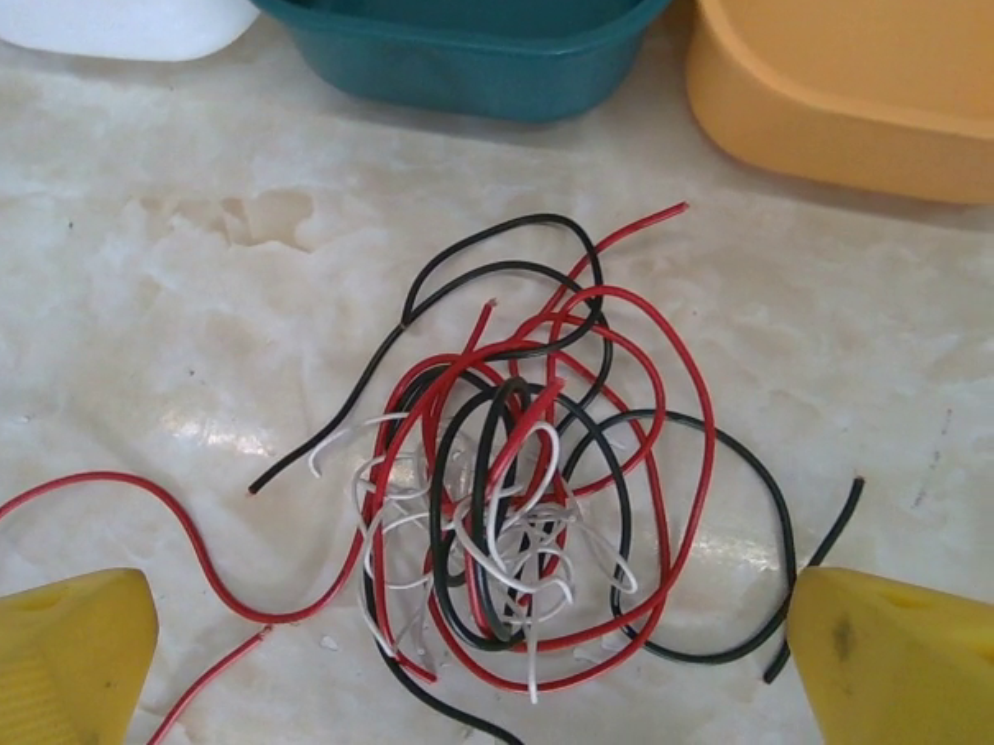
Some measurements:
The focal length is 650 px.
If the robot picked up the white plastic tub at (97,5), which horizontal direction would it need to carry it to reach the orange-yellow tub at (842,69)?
right

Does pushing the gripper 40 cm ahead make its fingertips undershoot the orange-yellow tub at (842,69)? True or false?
false

